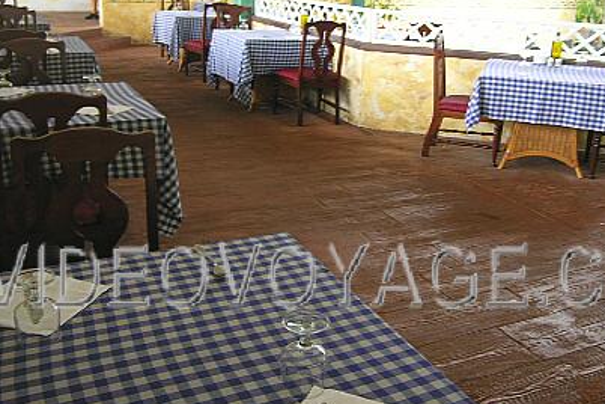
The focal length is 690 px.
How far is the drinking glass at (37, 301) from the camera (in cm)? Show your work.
Opposite edges: (37, 270), (37, 335)
Real span ≈ 13.7 cm
Span in pixels = 335 - 270 = 65 px
Depth = focal length × real span / span in pixels = 690 × 13.7 / 65 = 145.4 cm
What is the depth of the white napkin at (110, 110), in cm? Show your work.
Opposite edges: (79, 113), (131, 107)
Real span ≈ 26.1 cm
Span in pixels = √((131 - 79)² + (113 - 107)²) = 52 px
Depth = focal length × real span / span in pixels = 690 × 26.1 / 52 = 346.3 cm
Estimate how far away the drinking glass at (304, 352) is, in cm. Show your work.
Opposite edges: (306, 309), (300, 397)
Real span ≈ 16.5 cm
Span in pixels = √((306 - 300)² + (397 - 309)²) = 88 px
Depth = focal length × real span / span in pixels = 690 × 16.5 / 88 = 129.4 cm
